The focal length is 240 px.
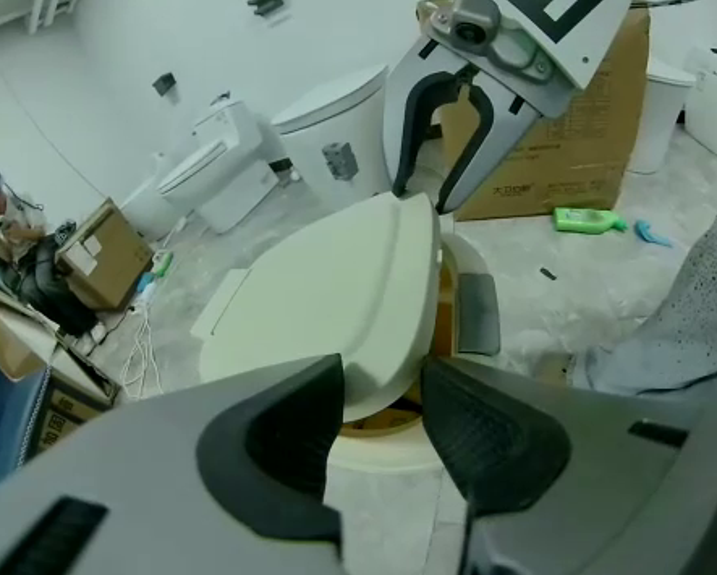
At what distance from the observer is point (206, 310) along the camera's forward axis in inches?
11.65

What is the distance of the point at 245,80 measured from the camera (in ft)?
4.089

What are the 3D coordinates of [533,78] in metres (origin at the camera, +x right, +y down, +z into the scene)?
(0.102, -0.118, 0.089)

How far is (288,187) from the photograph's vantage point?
1558 mm

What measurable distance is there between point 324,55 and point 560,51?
1.594 metres

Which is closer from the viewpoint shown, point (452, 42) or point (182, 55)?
point (452, 42)

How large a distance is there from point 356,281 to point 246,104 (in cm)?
197.2

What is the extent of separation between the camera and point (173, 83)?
1317mm

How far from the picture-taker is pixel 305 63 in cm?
110.1

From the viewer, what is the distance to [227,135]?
127.2 centimetres

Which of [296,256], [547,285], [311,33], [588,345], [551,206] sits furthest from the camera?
[311,33]

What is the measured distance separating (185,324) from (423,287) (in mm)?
1201

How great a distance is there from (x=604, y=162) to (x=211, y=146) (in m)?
1.811

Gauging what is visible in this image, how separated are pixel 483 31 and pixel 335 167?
588 mm

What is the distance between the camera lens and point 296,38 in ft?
3.187

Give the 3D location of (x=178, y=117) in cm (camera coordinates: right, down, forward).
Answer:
(-162.7, -138.8, 158.2)

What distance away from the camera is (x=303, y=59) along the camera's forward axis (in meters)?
1.078

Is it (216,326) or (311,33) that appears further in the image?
(311,33)

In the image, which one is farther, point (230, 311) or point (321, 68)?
point (321, 68)

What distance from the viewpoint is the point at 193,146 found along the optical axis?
1823 mm

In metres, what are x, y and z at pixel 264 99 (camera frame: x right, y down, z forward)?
(-0.687, -1.260, 1.346)

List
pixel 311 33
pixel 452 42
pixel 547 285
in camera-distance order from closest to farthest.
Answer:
1. pixel 452 42
2. pixel 547 285
3. pixel 311 33

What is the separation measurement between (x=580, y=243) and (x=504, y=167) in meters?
0.334
